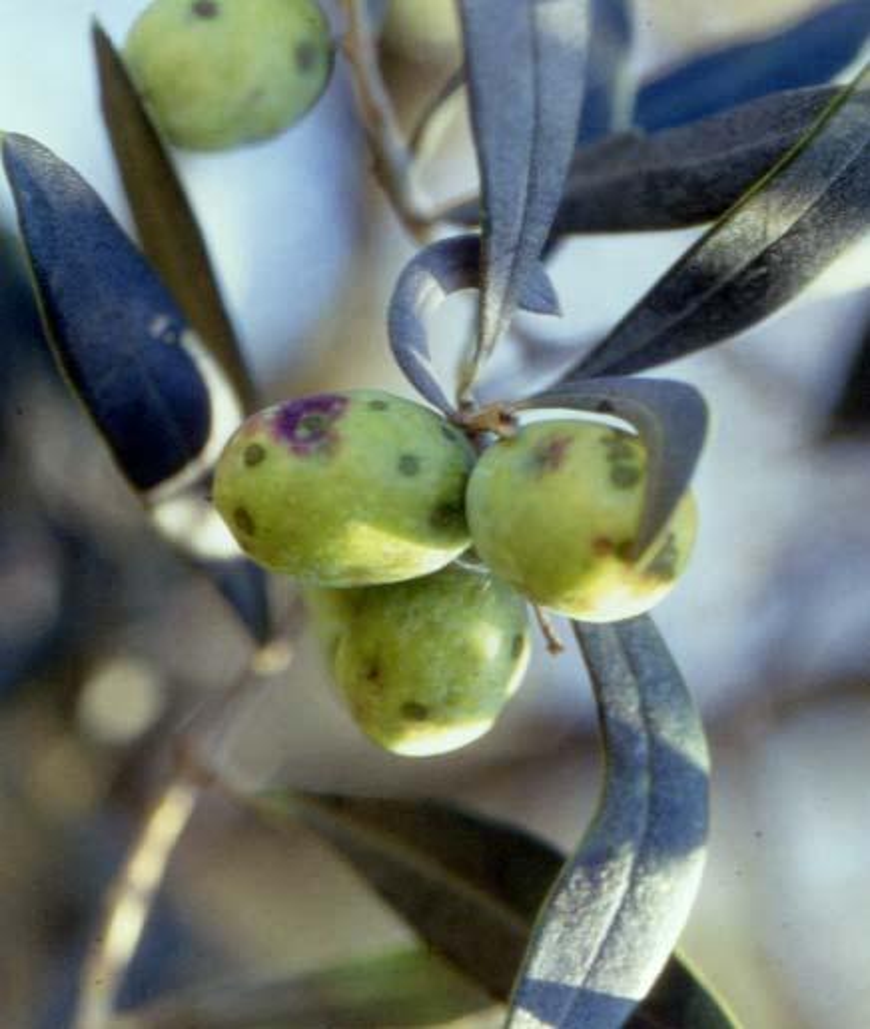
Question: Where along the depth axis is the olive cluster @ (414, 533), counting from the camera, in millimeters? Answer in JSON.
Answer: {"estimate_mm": 214}

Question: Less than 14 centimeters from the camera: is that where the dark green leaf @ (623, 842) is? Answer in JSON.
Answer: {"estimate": false}

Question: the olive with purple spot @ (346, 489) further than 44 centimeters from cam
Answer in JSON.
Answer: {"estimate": false}

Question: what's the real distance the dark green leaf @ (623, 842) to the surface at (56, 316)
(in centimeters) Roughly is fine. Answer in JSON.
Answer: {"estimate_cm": 7}

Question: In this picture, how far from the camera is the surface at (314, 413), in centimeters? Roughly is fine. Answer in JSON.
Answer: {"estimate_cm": 21}

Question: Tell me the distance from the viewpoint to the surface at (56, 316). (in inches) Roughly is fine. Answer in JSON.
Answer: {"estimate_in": 9}

